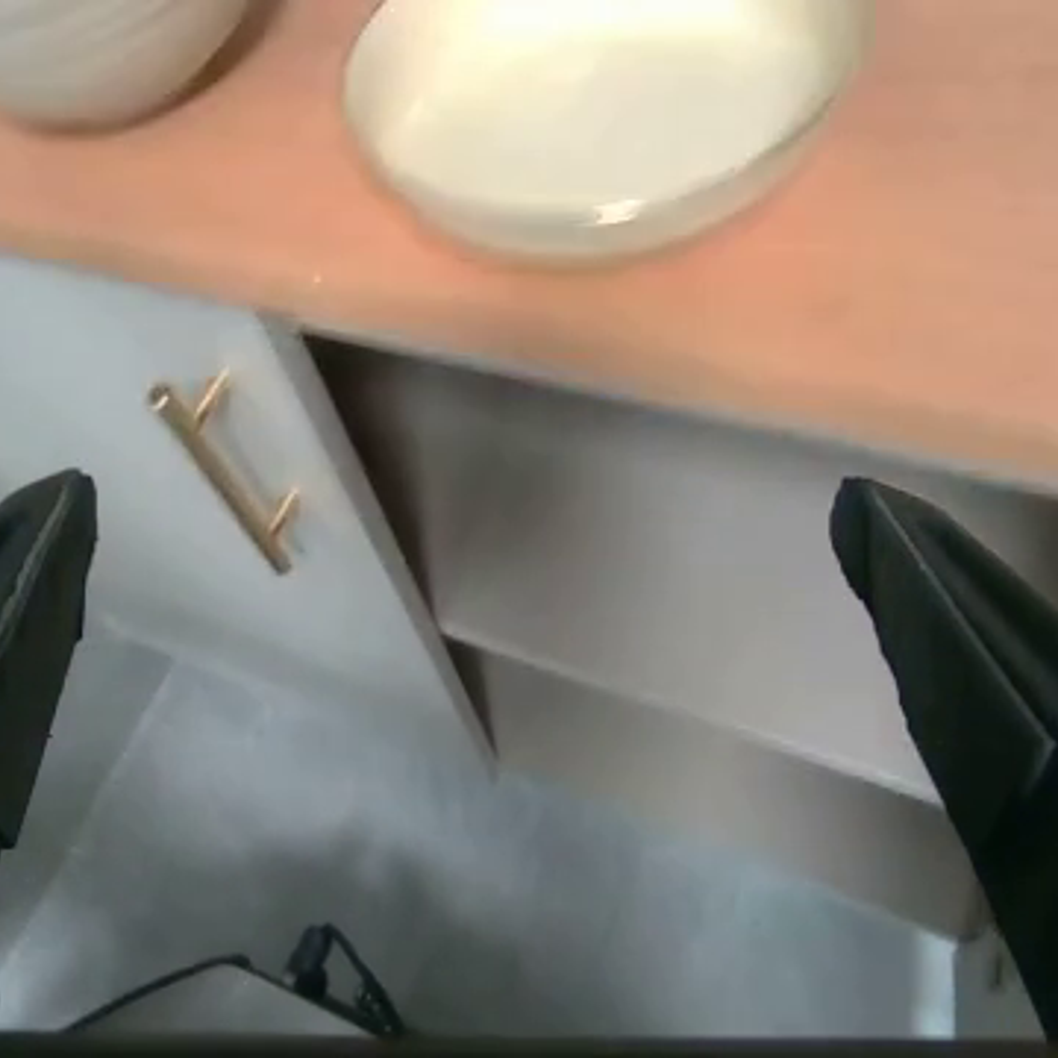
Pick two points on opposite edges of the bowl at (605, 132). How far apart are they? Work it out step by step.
Actual size: about 13.6 cm
Endpoints: (351, 132), (815, 132)
Size in pixels = 815 - 351 = 464 px
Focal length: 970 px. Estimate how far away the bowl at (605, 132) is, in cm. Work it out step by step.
Distance = focal length * actual size / size in pixels = 970 * 13.6 / 464 = 28.4 cm
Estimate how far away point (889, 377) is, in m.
0.229
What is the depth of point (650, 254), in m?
0.268
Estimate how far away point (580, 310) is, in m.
0.261
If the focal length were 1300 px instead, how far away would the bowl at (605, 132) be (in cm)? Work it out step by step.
Distance = focal length * actual size / size in pixels = 1300 * 13.6 / 464 = 38.1 cm
